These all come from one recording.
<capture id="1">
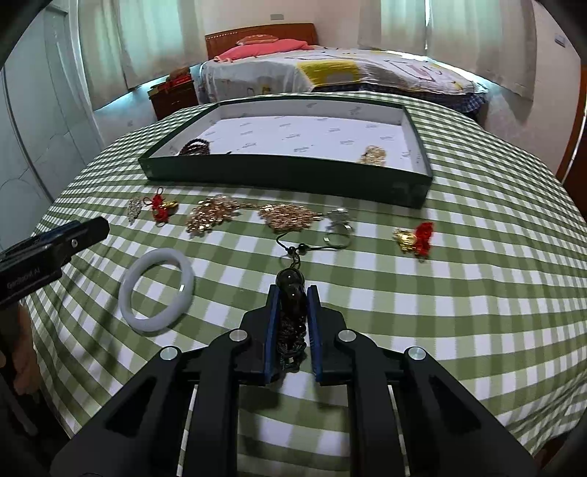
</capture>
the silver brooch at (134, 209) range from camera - 8.6 in.
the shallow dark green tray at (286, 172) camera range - 7.5 in.
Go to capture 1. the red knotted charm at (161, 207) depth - 7.9 in.
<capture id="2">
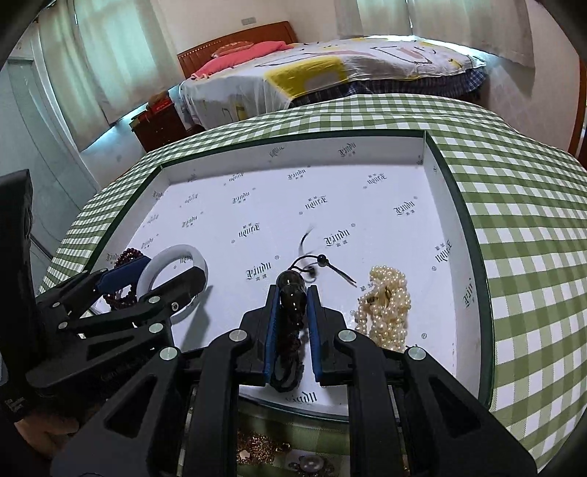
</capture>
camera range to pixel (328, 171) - 8.3 in.
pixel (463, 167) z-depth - 6.9 in.
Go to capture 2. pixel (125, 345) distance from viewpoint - 2.7 in.
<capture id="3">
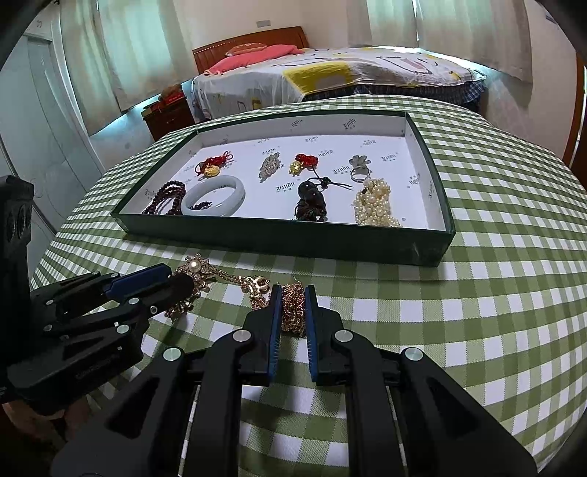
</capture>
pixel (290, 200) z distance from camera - 8.0 in.
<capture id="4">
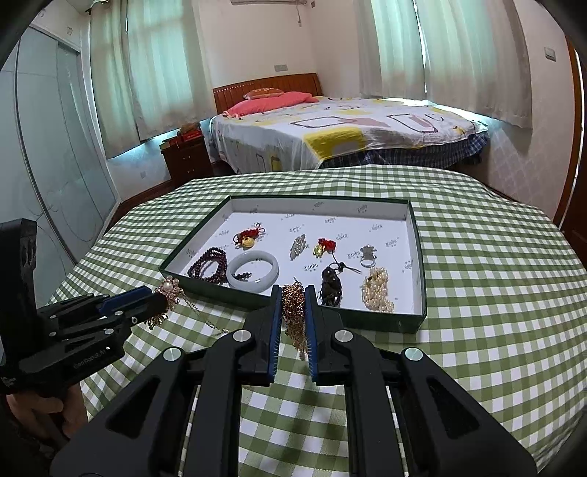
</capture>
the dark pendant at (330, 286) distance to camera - 9.8 in.
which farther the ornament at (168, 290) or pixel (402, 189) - Pixel (402, 189).
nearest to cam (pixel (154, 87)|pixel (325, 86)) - Pixel (154, 87).
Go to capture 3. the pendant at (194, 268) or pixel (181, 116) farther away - Pixel (181, 116).
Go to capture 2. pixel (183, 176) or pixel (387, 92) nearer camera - Pixel (183, 176).
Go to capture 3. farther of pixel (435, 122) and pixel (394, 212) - Pixel (435, 122).
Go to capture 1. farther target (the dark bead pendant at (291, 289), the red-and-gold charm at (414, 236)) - The red-and-gold charm.
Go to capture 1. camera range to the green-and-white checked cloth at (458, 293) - 4.8 in.
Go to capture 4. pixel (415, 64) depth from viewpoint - 47.7 in.
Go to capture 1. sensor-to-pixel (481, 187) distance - 7.7 in.
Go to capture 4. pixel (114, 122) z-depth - 63.2 in.
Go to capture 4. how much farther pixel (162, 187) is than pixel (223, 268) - 77.9 in.
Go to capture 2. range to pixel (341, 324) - 3.3 in.
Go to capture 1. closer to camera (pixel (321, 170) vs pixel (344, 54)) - Pixel (321, 170).
